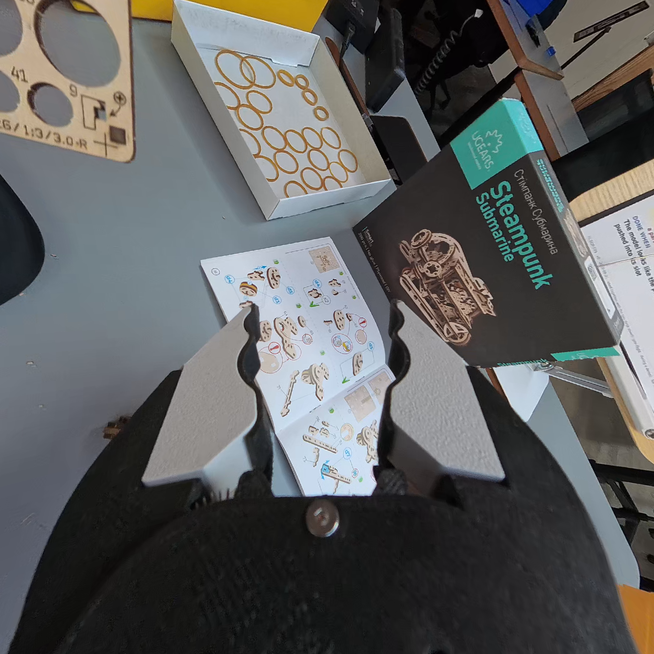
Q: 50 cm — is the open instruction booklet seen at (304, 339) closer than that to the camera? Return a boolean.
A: true
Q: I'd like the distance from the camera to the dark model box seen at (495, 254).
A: 22.3 cm
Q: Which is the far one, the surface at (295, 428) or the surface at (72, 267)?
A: the surface at (295, 428)
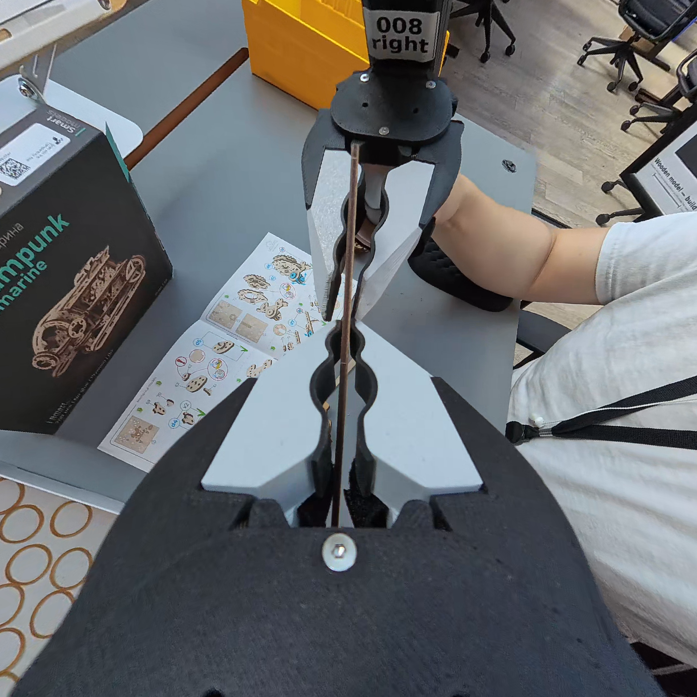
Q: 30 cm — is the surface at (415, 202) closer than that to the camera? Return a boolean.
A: true
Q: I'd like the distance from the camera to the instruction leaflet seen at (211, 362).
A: 30.9 cm
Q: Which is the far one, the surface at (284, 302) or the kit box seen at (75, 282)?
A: the surface at (284, 302)
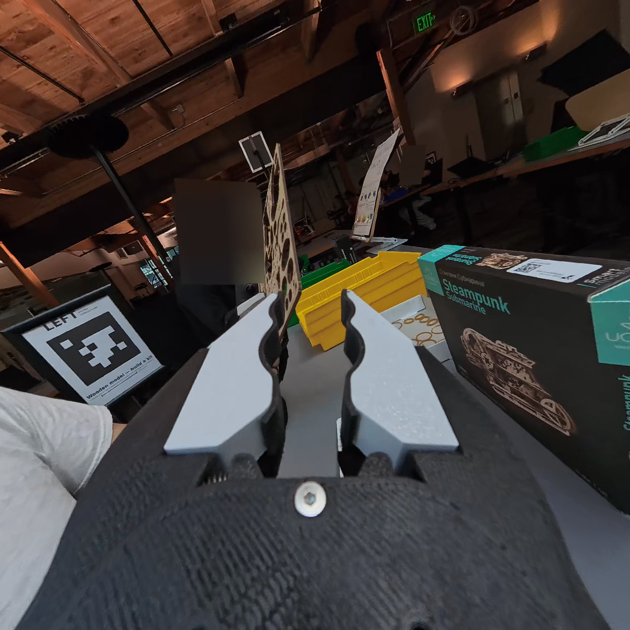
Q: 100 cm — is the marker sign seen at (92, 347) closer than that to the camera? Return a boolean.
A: true
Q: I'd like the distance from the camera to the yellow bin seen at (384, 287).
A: 56.3 cm
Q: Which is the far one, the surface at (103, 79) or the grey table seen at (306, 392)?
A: the surface at (103, 79)
